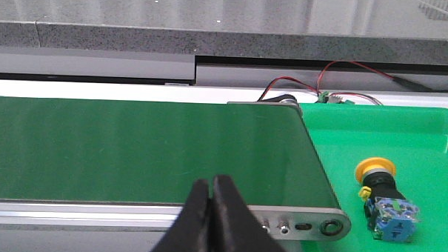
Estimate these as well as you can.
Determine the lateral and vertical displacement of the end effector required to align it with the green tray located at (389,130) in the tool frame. 8 in to the right, then 4 in down
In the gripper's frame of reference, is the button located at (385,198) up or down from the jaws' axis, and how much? 4 in down
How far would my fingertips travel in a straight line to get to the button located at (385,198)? 10 in
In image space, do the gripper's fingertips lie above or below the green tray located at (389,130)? below
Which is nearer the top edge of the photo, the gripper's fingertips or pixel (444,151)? pixel (444,151)
